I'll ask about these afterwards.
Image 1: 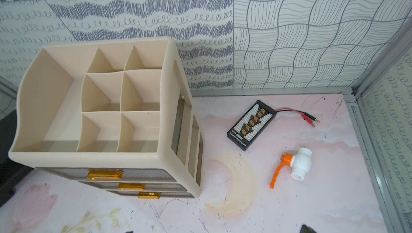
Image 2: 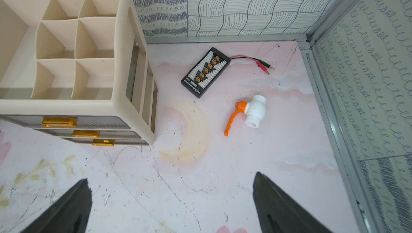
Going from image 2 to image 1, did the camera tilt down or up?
Up
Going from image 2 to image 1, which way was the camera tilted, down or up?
Up
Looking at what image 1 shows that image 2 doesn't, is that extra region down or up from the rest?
Up
